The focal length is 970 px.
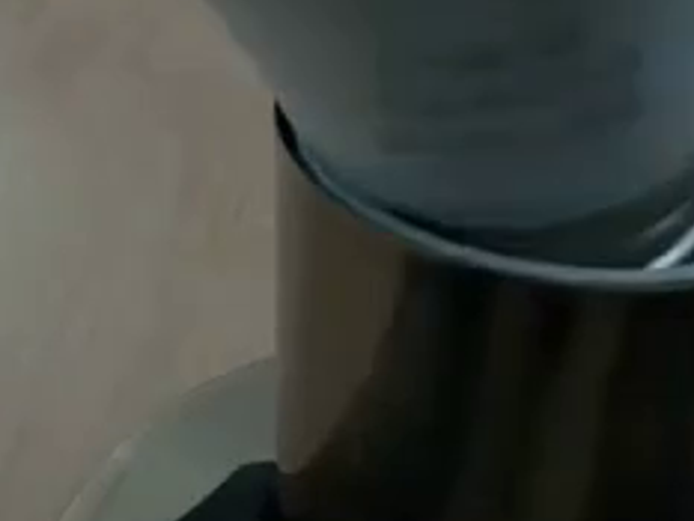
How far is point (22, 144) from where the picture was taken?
219 mm

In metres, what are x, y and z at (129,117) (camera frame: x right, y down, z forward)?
(-0.051, -0.033, 0.232)

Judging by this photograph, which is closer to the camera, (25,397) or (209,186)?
(25,397)

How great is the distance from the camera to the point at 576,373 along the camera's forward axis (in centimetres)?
6.3

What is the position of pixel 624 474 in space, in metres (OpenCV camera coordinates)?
(0.020, 0.016, 0.069)

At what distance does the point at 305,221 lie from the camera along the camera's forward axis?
0.07m

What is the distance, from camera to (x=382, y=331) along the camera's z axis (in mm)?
66

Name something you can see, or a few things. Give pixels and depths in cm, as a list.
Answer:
- brass socket (528, 519): 7.1 cm

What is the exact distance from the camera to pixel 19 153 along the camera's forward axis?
217 mm

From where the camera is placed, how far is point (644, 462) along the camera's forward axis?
0.227 ft

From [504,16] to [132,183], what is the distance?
0.17 m

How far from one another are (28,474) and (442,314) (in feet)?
0.32

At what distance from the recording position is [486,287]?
60 millimetres

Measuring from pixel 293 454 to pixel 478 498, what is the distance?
1.9 cm

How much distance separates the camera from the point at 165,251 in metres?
0.19

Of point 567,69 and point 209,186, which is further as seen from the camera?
point 209,186

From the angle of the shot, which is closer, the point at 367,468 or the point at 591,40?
the point at 591,40
